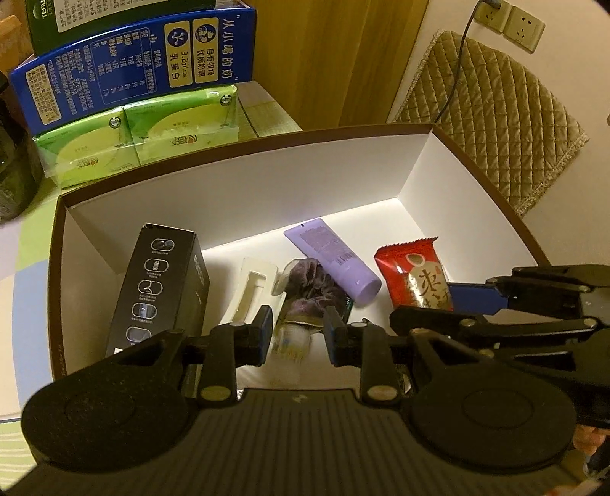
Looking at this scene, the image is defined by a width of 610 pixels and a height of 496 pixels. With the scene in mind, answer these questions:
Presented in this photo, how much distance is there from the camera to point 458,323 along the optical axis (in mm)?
114

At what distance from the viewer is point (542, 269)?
0.133m

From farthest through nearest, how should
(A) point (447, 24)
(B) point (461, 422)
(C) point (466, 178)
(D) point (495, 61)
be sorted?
(A) point (447, 24) → (D) point (495, 61) → (C) point (466, 178) → (B) point (461, 422)

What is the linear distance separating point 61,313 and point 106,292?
0.285ft

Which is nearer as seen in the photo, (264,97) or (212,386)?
(212,386)

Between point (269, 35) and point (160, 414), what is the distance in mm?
562

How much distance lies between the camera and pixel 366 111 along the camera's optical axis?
0.724m

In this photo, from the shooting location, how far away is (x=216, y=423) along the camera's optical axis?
0.050 meters

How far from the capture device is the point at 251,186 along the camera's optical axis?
22.1 centimetres

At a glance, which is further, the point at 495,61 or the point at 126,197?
the point at 495,61

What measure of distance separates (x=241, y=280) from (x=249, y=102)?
13.05 inches

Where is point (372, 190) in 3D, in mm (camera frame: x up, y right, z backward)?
(58, 80, -302)

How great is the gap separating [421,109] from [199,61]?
1.836 ft

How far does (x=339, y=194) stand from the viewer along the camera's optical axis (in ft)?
0.926

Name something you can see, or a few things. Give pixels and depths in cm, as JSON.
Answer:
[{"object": "purple tube", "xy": [336, 263], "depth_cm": 23.6}, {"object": "white box", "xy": [438, 183], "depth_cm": 26.8}, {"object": "blurred small white bottle", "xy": [291, 341], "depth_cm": 20.4}]

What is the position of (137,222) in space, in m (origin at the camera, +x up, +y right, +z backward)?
(0.017, -0.125, -0.195)

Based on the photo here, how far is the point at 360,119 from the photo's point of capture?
0.743 metres

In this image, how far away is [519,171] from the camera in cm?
43.7
